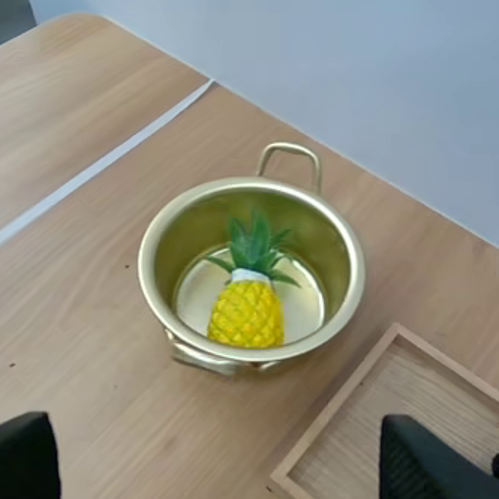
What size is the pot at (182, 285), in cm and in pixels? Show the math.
Real size ≈ 16.1 cm
Edge pixels: (154, 312), (344, 221)
Size in pixels = √((344 − 154)² + (312 − 221)²) = 211 px
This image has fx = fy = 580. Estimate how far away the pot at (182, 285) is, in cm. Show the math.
Depth = focal length × real size / size in pixels = 580 × 16.1 / 211 = 44.3 cm
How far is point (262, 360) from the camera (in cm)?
38.3
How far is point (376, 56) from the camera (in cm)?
48.7
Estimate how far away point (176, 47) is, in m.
0.64
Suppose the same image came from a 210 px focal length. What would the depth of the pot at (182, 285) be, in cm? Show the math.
Depth = focal length × real size / size in pixels = 210 × 16.1 / 211 = 16.0 cm
